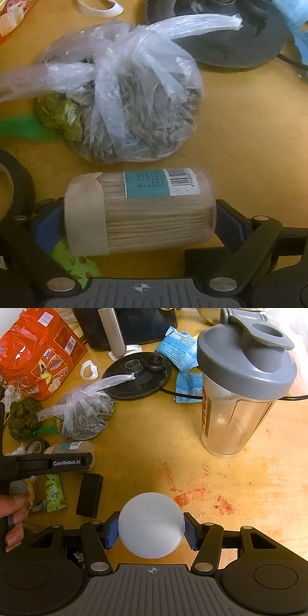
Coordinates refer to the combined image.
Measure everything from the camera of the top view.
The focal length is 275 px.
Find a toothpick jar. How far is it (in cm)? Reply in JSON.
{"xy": [140, 214], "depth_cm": 13.5}
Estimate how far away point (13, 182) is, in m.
0.182
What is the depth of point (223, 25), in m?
0.212
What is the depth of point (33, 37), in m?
0.268
